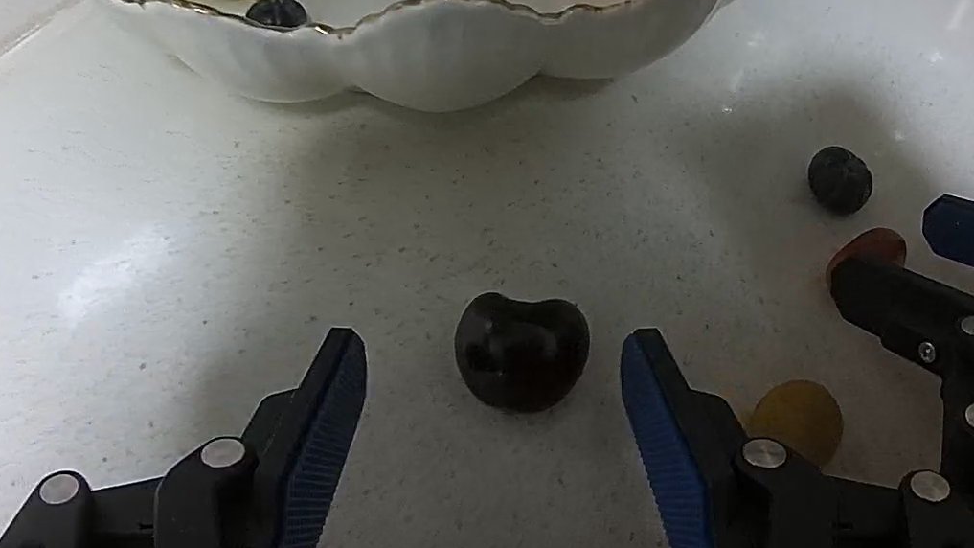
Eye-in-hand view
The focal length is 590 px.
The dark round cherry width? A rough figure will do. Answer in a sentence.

I'd say 1in.

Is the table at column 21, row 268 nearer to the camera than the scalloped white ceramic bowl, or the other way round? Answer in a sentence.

The scalloped white ceramic bowl sits closer.

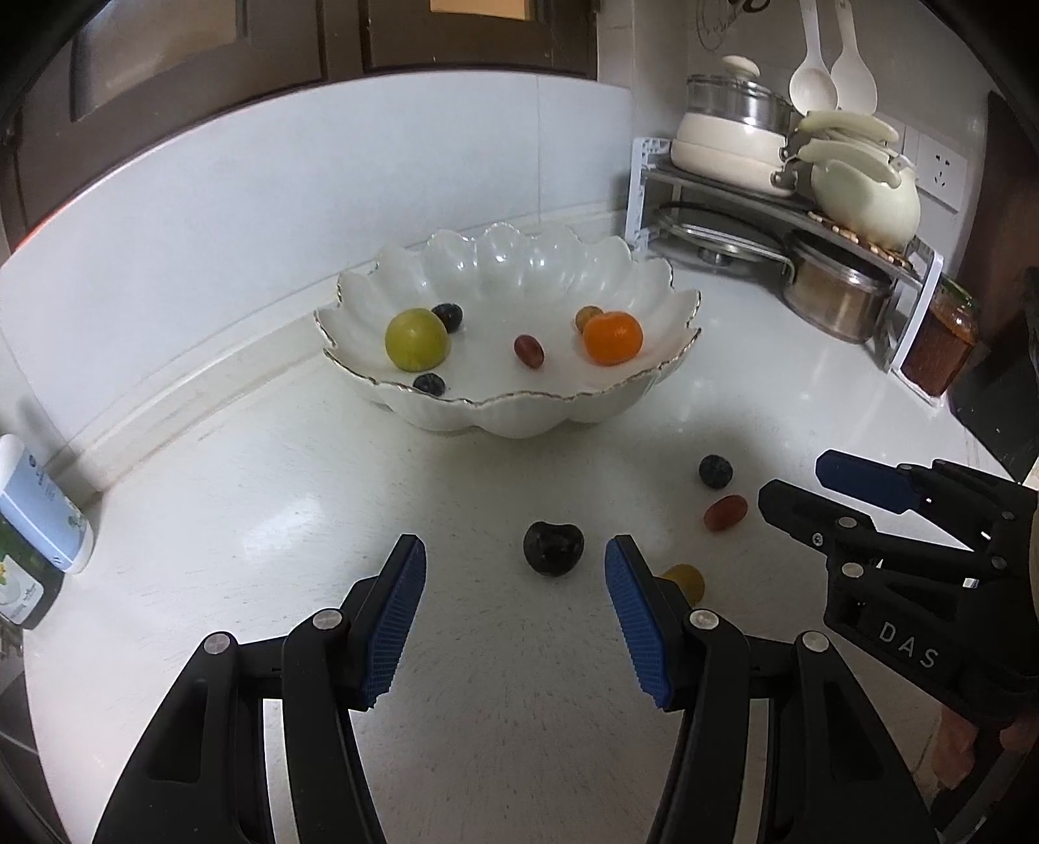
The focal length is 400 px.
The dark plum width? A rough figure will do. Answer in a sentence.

I'd say 1in.

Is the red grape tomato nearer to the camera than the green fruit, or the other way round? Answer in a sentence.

The red grape tomato sits closer.

